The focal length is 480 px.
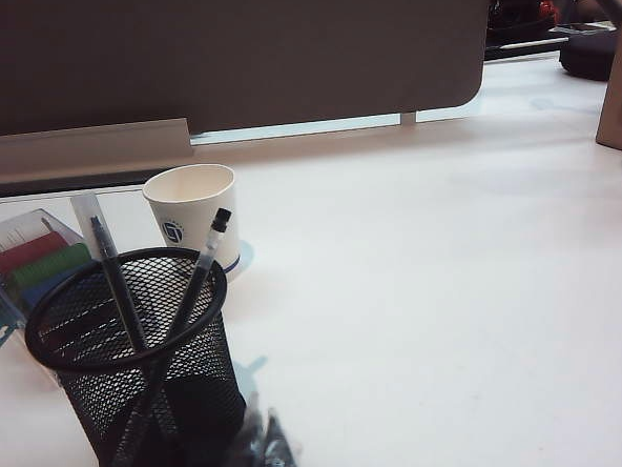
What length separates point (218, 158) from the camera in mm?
670

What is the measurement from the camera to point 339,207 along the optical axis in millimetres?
504

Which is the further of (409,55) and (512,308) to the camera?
(409,55)

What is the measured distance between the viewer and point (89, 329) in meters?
0.252

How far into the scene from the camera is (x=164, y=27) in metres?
0.628

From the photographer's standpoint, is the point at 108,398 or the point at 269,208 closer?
the point at 108,398

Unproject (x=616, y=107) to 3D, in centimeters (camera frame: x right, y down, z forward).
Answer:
(35.3, -14.5, 55.8)

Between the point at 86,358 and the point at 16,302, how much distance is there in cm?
13.6

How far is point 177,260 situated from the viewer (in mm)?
260

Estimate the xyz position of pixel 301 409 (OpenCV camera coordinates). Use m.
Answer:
(-0.006, 0.103, 0.279)

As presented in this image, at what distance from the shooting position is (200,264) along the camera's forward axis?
0.752 feet

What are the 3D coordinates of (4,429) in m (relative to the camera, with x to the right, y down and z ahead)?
(-0.185, 0.118, 0.286)

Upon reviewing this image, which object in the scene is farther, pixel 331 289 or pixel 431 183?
pixel 431 183

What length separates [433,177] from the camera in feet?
1.804

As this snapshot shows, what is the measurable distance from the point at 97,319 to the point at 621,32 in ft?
1.952

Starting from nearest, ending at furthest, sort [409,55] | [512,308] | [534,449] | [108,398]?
[108,398]
[534,449]
[512,308]
[409,55]

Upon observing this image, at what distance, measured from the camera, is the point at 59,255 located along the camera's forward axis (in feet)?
1.272

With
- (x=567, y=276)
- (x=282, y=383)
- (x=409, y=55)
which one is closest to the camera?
(x=282, y=383)

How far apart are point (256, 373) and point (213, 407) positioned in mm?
76

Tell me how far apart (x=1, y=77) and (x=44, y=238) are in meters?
0.374

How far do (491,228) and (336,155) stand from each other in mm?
260

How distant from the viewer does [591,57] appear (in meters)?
0.832

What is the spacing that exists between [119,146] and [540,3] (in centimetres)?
96.5
